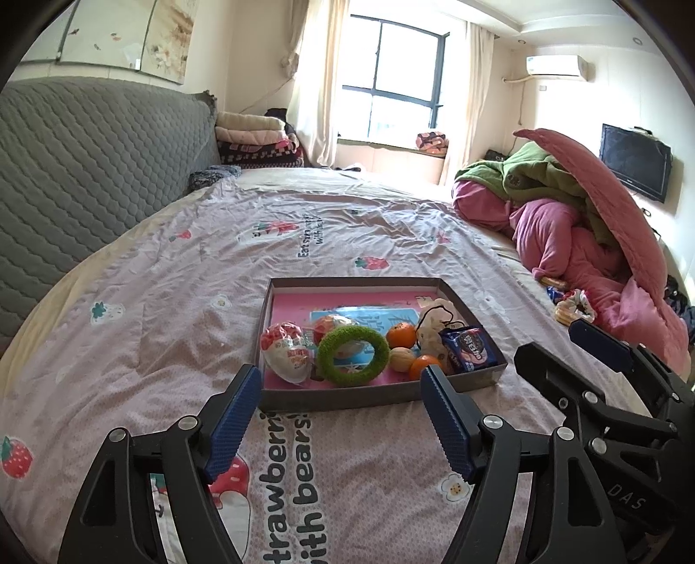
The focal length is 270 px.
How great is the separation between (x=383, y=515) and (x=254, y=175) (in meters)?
1.576

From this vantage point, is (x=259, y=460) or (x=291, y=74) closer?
(x=259, y=460)

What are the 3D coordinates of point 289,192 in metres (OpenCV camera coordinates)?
(-0.208, -0.404, 0.957)

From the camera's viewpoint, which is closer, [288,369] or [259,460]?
[259,460]

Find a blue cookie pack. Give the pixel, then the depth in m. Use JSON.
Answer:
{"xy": [469, 349], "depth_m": 0.297}

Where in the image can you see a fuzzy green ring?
(352, 355)

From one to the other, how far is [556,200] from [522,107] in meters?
2.993

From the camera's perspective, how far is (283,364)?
0.264 metres

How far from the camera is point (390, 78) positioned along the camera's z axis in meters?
2.609

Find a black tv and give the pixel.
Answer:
(634, 162)

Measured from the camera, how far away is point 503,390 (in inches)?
11.46

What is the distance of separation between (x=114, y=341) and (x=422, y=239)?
0.735 meters

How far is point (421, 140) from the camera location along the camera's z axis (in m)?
2.547

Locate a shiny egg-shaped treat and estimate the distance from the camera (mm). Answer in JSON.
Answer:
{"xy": [286, 355], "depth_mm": 266}

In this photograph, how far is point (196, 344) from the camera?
316 mm

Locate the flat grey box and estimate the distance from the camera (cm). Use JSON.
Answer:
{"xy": [382, 392], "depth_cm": 26.3}

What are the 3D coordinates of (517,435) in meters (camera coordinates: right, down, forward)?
(0.054, 0.043, 0.062)

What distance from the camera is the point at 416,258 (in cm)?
60.8

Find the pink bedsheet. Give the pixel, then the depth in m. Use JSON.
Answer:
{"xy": [130, 347], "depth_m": 0.284}

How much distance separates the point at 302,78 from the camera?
1949 millimetres

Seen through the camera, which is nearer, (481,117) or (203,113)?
(203,113)

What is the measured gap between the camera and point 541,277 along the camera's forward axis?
1.969 ft

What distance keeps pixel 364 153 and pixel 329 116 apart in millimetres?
604
